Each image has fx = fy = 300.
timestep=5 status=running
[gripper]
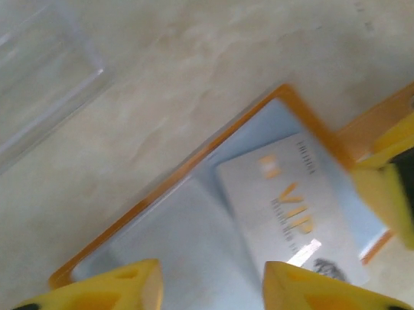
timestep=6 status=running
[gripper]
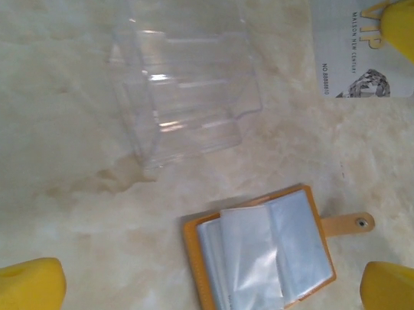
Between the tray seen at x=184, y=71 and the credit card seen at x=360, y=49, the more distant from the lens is the tray.
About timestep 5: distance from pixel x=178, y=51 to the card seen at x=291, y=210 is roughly 11 cm
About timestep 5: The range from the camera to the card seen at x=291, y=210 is 16 cm.
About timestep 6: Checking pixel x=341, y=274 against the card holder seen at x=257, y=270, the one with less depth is the card holder seen at x=257, y=270.
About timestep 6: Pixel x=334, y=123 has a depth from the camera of 39 cm.
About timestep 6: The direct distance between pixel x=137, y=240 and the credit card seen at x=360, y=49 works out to 19 cm.
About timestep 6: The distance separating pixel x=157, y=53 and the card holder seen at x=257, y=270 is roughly 21 cm.
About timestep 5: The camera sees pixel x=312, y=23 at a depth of 18 cm.
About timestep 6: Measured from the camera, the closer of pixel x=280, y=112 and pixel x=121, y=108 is pixel x=121, y=108.
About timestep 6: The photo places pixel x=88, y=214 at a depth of 21 cm.
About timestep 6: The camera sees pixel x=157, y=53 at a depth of 28 cm.
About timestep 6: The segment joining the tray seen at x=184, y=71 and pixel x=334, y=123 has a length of 21 cm.
